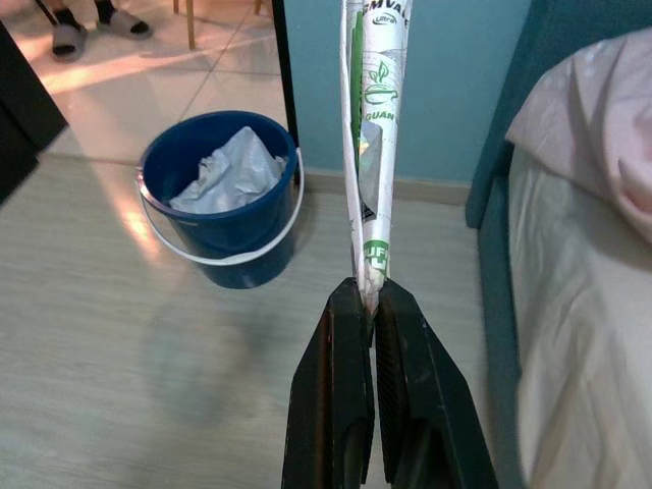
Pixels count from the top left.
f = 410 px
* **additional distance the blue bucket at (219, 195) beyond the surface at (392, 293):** 79.6 cm.
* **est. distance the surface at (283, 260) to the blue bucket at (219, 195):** 20.1 cm.
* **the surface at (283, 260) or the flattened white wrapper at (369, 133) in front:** The flattened white wrapper at (369, 133).
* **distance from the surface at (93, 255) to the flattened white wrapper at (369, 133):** 108.8 cm.
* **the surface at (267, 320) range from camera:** 91.1 cm.
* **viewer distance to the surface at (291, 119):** 96.9 cm.
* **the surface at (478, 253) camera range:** 98.5 cm.
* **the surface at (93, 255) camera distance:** 103.1 cm.
